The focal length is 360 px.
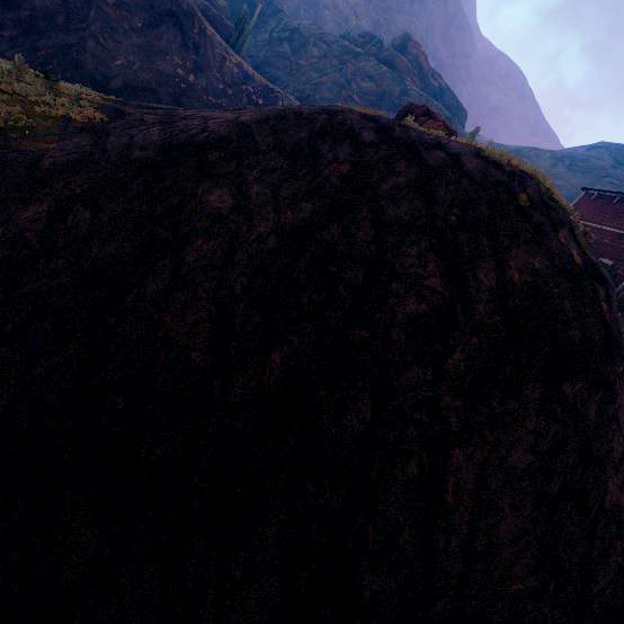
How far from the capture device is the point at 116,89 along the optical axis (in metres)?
20.0

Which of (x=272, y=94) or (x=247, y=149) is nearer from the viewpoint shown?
(x=247, y=149)

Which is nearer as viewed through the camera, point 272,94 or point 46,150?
point 46,150

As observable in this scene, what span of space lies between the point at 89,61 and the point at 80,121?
44.7ft

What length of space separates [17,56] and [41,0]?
446 inches

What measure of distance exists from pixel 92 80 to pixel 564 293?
944 inches

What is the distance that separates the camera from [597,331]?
21.1ft

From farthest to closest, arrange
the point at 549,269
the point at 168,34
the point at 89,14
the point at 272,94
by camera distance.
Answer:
the point at 272,94 > the point at 168,34 > the point at 89,14 > the point at 549,269

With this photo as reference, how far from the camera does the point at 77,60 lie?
61.3ft

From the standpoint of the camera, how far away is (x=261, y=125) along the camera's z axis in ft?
33.9

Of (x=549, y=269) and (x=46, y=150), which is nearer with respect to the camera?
(x=549, y=269)

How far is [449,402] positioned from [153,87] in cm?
2491

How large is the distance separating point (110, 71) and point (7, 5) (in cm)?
480

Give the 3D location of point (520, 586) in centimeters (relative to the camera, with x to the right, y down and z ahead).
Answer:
(306, 403, 544)

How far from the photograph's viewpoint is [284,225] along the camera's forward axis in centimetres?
761

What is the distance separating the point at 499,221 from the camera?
7.25m

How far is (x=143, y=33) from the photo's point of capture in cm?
2198

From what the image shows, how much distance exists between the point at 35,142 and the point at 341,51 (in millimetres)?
50264

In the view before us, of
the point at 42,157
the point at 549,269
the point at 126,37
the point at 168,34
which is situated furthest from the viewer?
the point at 168,34

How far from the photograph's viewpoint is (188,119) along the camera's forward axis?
36.9ft

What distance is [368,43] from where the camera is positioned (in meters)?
55.7

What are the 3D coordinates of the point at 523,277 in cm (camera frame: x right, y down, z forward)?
(377, -63, 666)

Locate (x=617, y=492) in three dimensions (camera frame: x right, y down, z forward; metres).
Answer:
(4.83, 2.86, 5.94)
